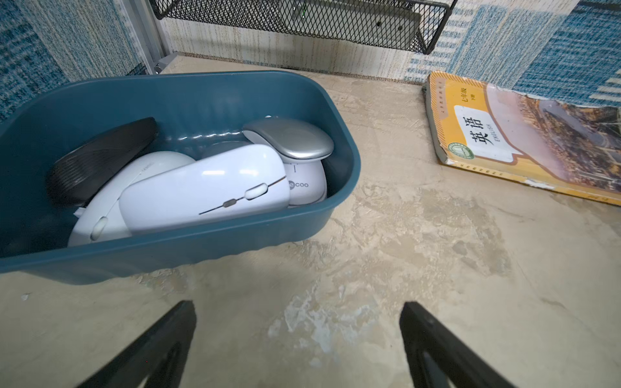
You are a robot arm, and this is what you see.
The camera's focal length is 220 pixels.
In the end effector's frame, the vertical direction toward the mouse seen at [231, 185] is up.
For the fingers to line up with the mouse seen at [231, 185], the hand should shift 1.7 in left.
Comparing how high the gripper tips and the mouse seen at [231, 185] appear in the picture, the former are lower.
